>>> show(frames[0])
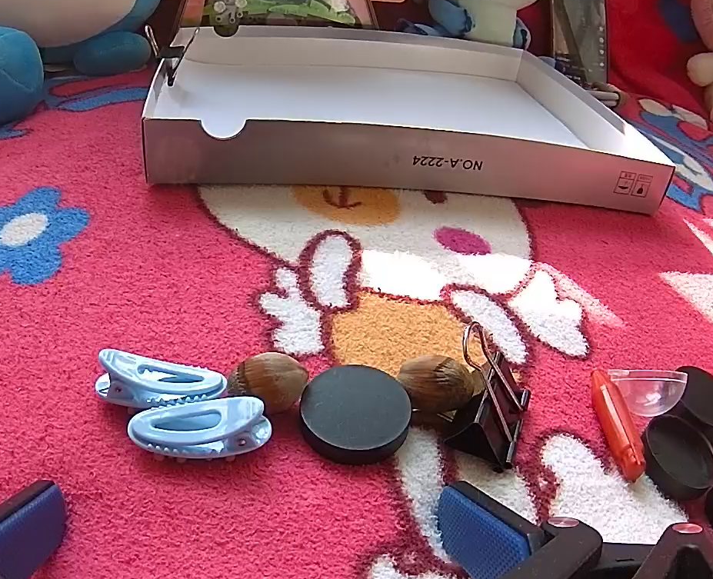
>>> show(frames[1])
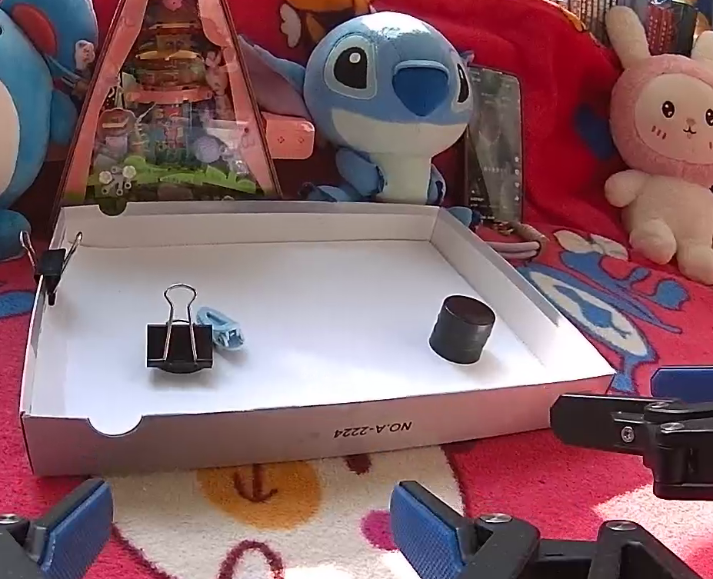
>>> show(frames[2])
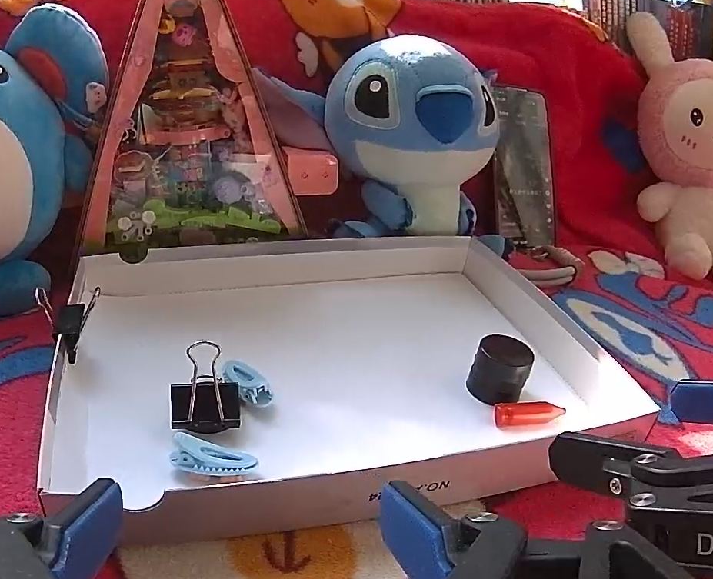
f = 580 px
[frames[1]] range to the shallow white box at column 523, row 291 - 38.3 cm
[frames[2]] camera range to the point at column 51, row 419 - 21.9 cm
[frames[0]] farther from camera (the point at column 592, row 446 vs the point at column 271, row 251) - the point at column 271, row 251
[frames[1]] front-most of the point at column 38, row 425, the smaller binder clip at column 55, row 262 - the point at column 38, row 425
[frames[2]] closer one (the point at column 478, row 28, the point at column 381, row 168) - the point at column 381, row 168
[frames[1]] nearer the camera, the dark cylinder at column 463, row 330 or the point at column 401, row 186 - the dark cylinder at column 463, row 330
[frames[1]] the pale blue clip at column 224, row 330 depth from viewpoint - 29.6 cm
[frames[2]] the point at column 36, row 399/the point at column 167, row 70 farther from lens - the point at column 167, row 70
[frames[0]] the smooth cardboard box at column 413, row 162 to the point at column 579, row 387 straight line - 13.7 cm
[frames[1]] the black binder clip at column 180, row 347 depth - 27.3 cm
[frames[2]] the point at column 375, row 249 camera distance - 43.5 cm
